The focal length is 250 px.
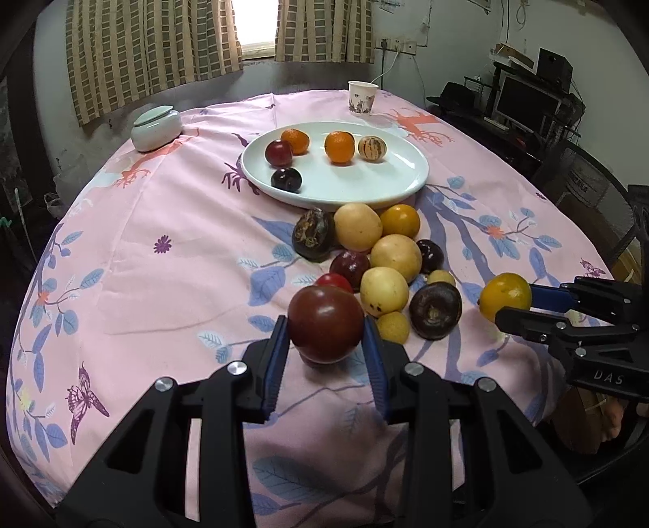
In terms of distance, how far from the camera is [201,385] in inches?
2.76

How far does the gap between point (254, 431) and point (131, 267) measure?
21.8cm

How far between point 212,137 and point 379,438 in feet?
1.814

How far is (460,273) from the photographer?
0.219 metres

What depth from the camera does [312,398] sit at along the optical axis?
143 mm

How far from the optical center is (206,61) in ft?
2.410

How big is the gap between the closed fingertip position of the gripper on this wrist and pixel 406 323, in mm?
67

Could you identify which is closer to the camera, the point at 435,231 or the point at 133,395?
the point at 133,395

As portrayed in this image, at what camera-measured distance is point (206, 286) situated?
20.4 cm

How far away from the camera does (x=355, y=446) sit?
0.111 meters

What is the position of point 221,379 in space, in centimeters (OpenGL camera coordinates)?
(-3.3, -3.9, -6.8)

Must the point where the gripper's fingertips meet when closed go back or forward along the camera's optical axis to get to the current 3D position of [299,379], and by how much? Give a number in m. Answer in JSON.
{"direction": "forward", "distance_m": 0.023}

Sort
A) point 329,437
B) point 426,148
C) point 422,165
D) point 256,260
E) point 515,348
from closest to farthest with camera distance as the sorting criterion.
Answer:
point 329,437 < point 515,348 < point 256,260 < point 422,165 < point 426,148

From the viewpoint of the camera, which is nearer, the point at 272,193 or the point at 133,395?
the point at 133,395

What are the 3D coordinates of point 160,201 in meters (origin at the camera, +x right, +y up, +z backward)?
(-0.233, 0.080, -0.294)

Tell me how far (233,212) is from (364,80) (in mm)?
1223

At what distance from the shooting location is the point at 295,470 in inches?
4.03

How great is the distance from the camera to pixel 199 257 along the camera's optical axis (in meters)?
0.227

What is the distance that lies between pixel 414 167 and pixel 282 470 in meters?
0.363

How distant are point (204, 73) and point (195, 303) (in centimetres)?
110.8

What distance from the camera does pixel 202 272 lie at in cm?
21.5

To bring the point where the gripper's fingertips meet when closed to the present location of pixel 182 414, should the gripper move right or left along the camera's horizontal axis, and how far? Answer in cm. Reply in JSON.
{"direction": "left", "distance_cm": 4.6}

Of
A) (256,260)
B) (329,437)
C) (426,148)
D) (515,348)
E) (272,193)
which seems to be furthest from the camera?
(426,148)

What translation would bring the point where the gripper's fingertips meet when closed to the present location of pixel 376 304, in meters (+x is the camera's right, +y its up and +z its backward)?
(0.036, 0.003, -0.036)

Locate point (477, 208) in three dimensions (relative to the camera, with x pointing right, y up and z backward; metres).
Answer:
(0.205, 0.065, -0.286)

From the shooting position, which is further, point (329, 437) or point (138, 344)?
point (138, 344)

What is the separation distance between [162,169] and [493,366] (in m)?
0.529
